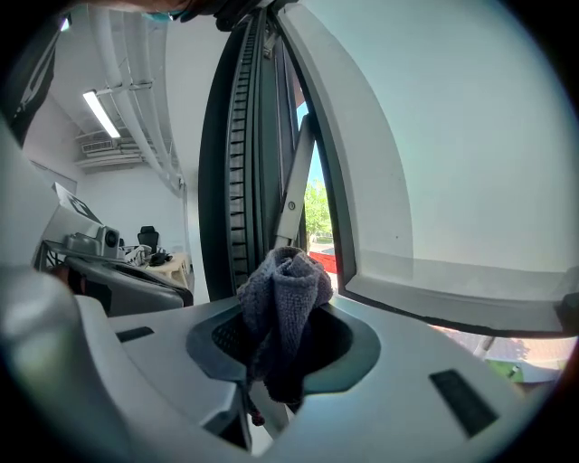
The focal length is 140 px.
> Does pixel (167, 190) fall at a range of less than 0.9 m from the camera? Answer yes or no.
no
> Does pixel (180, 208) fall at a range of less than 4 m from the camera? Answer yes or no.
yes
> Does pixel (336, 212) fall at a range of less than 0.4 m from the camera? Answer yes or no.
yes
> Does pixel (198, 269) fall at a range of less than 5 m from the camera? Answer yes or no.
yes
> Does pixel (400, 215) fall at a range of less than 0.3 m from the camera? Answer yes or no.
yes
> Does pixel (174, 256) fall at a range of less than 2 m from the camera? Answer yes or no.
yes
